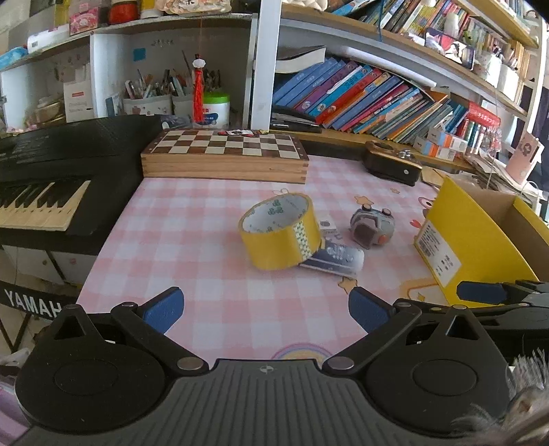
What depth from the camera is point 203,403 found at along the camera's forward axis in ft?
0.148

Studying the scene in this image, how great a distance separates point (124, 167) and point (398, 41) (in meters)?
0.625

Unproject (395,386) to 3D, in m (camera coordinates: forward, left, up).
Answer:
(0.047, -0.031, -0.038)

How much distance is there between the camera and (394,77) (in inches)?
20.45

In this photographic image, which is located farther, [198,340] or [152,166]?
[152,166]

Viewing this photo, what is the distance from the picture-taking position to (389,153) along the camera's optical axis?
1.587ft

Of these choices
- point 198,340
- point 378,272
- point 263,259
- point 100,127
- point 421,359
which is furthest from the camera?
point 100,127

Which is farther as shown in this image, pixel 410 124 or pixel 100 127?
pixel 410 124

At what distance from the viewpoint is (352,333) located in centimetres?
22.2

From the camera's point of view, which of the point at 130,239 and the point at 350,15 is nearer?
the point at 130,239

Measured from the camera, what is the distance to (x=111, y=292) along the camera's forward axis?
227 mm

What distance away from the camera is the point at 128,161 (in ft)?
1.240

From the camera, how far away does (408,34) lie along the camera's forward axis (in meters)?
0.405

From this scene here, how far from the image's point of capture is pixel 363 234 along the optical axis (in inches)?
12.35

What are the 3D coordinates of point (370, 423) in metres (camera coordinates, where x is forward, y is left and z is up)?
(0.038, -0.022, -0.040)

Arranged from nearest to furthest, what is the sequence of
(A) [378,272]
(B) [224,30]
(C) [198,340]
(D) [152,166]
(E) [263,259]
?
(C) [198,340]
(E) [263,259]
(A) [378,272]
(D) [152,166]
(B) [224,30]

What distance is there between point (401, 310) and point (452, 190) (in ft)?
0.867

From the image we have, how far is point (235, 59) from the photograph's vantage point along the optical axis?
633 millimetres

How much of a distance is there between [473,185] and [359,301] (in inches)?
12.39

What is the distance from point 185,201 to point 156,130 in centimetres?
23.4

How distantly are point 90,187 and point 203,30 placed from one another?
58.6cm

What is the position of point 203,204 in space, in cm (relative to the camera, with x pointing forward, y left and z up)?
(36.2, 8.9, 3.4)

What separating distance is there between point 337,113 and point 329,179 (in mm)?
232
